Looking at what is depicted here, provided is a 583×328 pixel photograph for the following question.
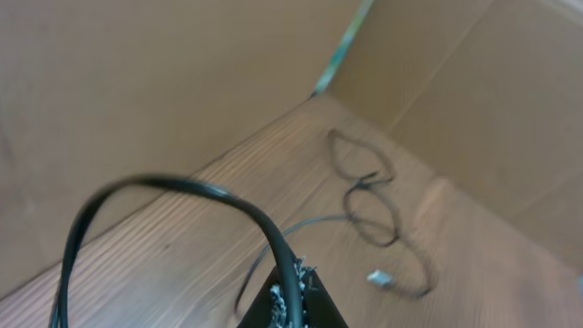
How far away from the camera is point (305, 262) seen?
510mm

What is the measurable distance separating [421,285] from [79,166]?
55.0 cm

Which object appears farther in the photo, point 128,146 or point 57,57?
point 128,146

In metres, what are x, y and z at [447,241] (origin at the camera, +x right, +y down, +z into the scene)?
(0.332, 0.165, 0.668)

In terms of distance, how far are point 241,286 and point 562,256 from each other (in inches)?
32.47

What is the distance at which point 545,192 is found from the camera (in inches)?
28.88

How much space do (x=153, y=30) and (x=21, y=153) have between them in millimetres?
150

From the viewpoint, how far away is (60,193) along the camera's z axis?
0.322 m

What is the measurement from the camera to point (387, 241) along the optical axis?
0.605 m

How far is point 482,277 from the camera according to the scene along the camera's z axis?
633 mm

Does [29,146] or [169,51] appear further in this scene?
[169,51]

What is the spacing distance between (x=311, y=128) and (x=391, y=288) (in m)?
0.396

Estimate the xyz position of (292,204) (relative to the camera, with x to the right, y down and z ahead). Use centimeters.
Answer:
(0.3, 7.4, 58.4)

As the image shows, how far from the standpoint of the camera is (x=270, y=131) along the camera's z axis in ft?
2.306

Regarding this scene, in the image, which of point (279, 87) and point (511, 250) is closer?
point (279, 87)

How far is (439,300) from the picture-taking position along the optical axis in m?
0.552

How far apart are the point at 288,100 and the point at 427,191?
1.316 feet

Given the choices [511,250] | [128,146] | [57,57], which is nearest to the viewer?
[57,57]

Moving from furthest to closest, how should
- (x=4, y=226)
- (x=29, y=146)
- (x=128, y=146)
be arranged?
(x=128, y=146), (x=4, y=226), (x=29, y=146)

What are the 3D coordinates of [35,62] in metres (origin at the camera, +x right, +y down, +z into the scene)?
(-0.179, -0.071, 0.226)

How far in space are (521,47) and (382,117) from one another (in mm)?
335

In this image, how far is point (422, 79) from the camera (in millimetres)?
761

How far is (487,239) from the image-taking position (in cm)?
72.6
